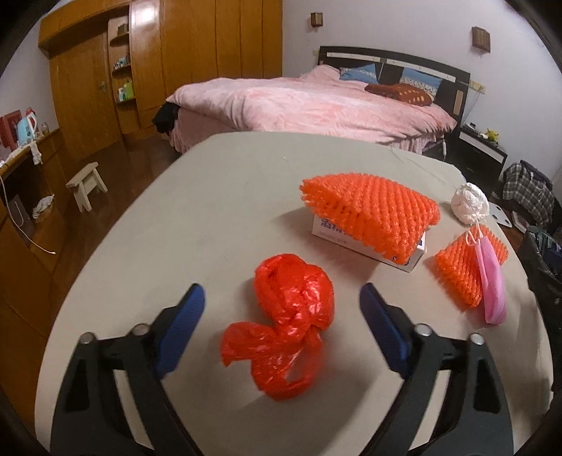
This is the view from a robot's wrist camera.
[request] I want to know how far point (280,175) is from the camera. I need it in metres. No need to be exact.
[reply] 0.29 m
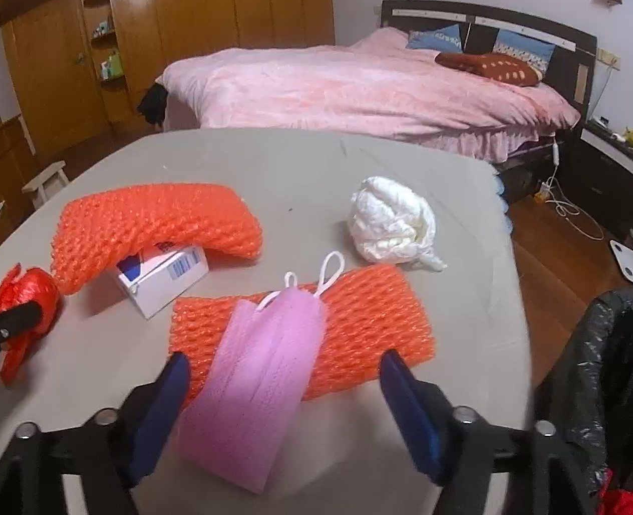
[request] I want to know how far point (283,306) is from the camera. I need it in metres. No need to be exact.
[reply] 0.13 m
